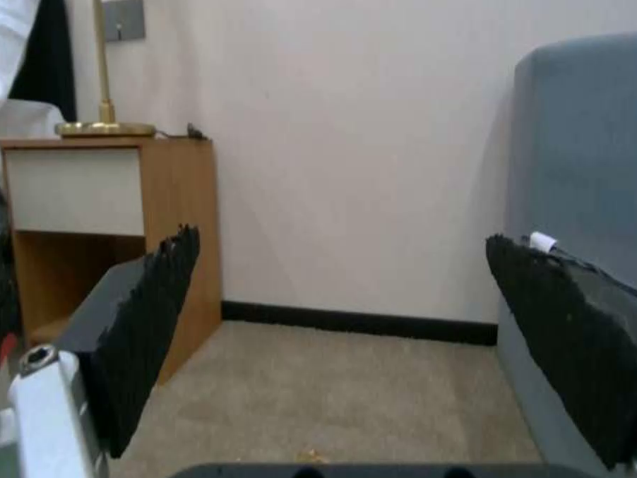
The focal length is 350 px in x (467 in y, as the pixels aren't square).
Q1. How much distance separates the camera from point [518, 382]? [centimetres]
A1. Maybe 74.6cm.

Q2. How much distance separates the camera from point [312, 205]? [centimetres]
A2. Maybe 101.7cm.

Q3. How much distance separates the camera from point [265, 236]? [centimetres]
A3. Maybe 105.8cm.

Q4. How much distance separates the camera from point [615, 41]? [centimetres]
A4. Maybe 69.0cm.

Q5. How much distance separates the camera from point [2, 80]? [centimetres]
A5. Maybe 90.4cm.

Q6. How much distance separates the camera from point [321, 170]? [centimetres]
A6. Maybe 99.9cm.

